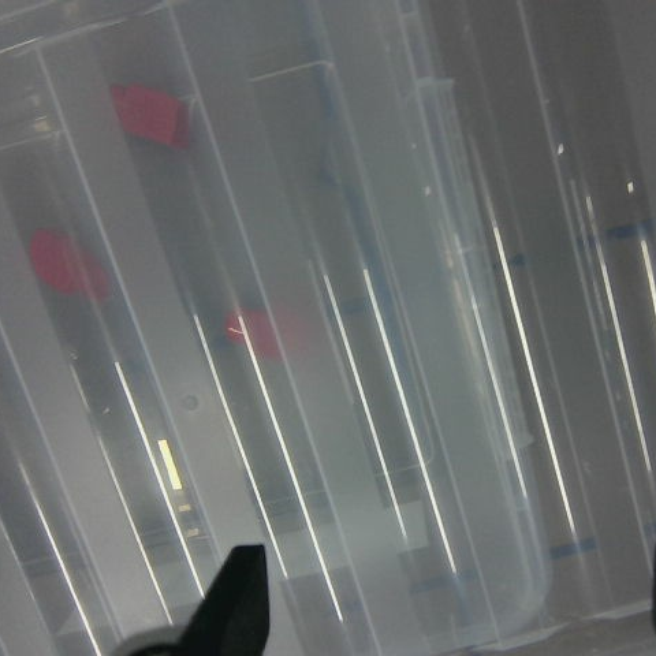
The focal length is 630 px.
Determine, in the wrist camera frame, whether the TCP must shift up or down to point straight at the red block at (x=151, y=115).
Answer:
Up
Does the end effector have to travel left to line up with the red block at (x=151, y=115)?
Answer:
Yes
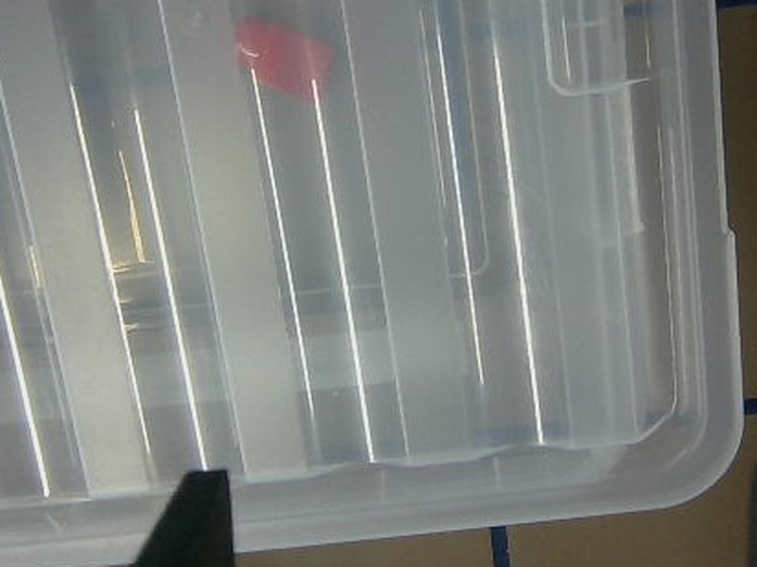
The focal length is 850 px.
Determine, in the wrist camera frame, whether the TCP must shift up or down to point straight at the red block at (x=285, y=59).
Answer:
Up
Does the end effector have to travel left to line up with the red block at (x=285, y=59)?
Answer:
Yes
